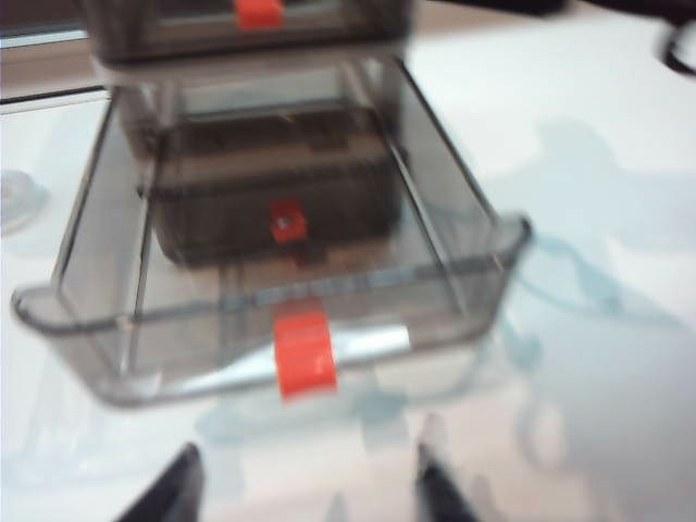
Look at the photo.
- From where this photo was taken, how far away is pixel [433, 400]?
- It's roughly 206mm from the lens.
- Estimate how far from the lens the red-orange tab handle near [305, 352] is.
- About 127mm.
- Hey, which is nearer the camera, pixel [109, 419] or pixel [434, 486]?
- Pixel [434, 486] is closer to the camera.
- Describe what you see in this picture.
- A blurry view shows a see-through grey container with red-orange tabs on a shiny white surface, with two dark gripper tips at the bottom edge.
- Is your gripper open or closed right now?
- It looks open, with a clear gap between the two fingertips.
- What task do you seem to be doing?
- I seem to be reaching toward a clear grey drawer or bin, perhaps to open or close it, though a single picture can't confirm that.
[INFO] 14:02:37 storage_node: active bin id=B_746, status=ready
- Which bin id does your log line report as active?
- B_746
